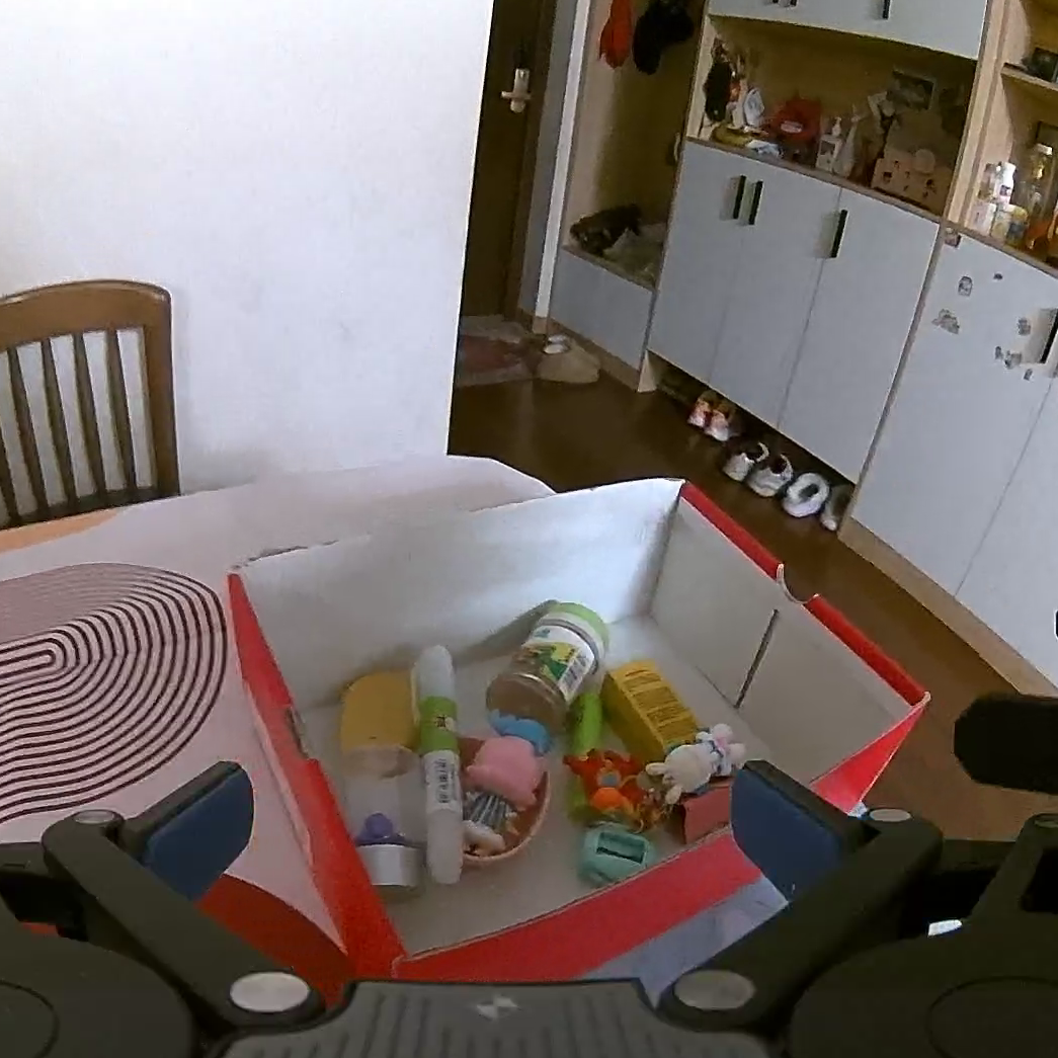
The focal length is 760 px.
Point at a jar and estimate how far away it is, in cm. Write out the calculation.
Position in the image: (554, 664)
Edge pixels: (520, 648), (586, 688)
Span in the image = sqrt((586 - 520)**2 + (688 - 648)**2) = 77 px
True span ~ 4.4 cm
Distance = focal length * true span / span in the image = 760 * 4.4 / 77 = 43.4 cm
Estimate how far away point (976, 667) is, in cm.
169.1
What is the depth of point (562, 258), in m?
2.94
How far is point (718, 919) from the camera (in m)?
0.34
